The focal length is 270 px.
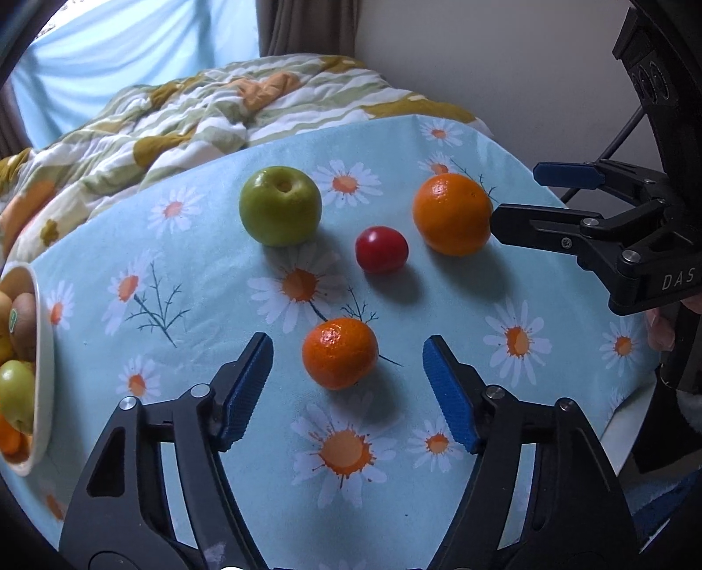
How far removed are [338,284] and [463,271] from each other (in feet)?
0.30

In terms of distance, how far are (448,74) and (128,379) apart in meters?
1.00

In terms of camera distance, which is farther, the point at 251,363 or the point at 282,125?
the point at 282,125

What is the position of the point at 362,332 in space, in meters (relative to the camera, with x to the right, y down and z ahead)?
(0.006, 0.029, 0.124)

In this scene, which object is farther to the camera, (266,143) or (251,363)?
(266,143)

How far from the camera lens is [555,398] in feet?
0.45

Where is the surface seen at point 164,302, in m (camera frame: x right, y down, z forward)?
(-0.123, 0.022, 0.149)

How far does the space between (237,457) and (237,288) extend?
0.10 metres

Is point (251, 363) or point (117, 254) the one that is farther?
point (117, 254)

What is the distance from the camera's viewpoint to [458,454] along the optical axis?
12.0 centimetres

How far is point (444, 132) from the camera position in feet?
0.92

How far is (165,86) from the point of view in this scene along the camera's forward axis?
663 millimetres

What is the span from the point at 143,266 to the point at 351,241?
15.8 cm

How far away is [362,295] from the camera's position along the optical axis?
0.550 ft

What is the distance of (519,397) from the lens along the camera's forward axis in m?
0.14

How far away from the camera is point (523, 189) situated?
218mm

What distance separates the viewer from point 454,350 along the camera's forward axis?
0.503 feet

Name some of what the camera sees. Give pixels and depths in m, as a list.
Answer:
- green apple (280, 205): 0.143 m
- mandarin (340, 353): 0.117 m
- daisy-print tablecloth (211, 272): 0.164 m
- small red fruit (381, 250): 0.159 m
